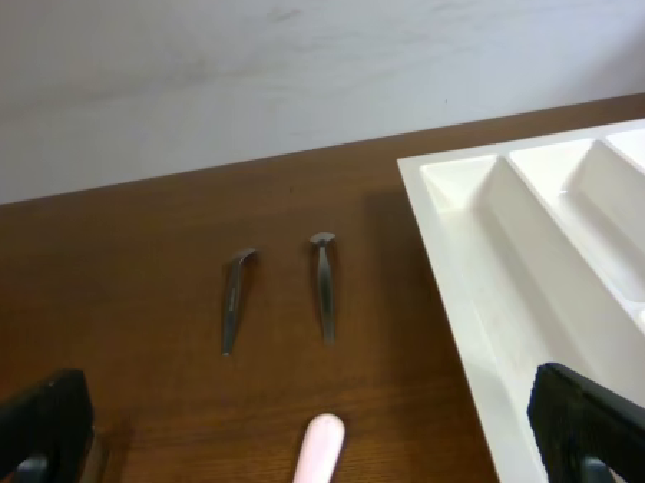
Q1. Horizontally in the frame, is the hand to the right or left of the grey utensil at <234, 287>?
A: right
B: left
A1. A

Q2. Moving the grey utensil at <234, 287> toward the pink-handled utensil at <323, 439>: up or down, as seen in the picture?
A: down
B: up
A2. A

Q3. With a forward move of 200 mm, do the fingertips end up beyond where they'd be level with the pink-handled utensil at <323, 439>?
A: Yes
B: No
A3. A

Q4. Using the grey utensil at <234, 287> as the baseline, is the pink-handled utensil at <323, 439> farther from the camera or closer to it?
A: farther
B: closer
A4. B

